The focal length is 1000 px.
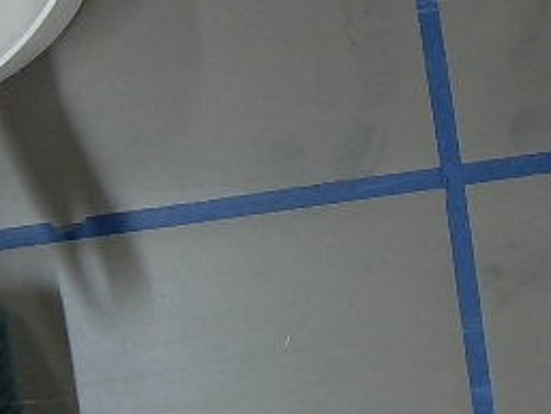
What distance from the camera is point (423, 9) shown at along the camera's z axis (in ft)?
1.457

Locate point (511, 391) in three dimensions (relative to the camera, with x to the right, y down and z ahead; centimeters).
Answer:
(11.1, 8.7, 46.6)

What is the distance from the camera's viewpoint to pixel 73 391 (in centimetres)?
49.4

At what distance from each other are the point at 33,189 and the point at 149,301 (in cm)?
7.5

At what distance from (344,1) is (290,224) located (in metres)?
0.106

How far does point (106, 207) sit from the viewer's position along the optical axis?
478 millimetres

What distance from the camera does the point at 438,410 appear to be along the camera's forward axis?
0.472m

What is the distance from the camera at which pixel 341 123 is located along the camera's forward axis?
0.457m

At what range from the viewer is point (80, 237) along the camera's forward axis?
48.2 cm

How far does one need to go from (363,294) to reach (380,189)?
5.0cm

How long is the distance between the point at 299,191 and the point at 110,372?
12.6 cm

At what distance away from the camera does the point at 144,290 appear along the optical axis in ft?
1.580

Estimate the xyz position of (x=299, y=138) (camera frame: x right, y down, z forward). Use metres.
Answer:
(0.011, -0.032, 0.461)

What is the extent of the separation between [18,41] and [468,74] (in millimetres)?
195

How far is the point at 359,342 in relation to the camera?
47.2cm

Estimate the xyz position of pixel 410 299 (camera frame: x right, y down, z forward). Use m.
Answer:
(0.063, 0.043, 0.465)

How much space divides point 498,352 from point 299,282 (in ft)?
0.327

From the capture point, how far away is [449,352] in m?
0.467
